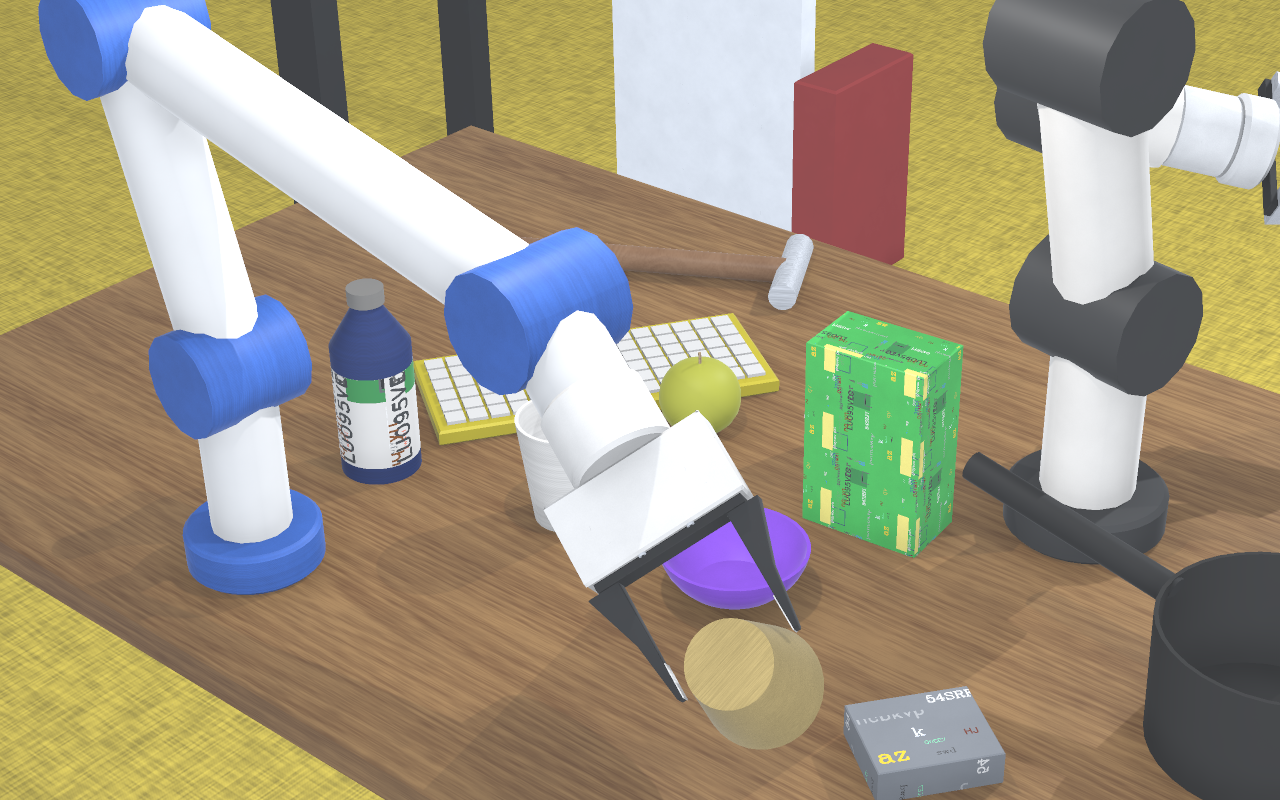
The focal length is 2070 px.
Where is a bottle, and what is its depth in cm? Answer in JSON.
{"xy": [374, 390], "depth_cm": 164.5}
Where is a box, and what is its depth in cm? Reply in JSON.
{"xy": [881, 432], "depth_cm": 154.7}
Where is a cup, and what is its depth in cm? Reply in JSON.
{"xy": [754, 681], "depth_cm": 115.0}
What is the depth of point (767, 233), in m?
2.08
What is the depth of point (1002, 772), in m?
1.35
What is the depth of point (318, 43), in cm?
270.9
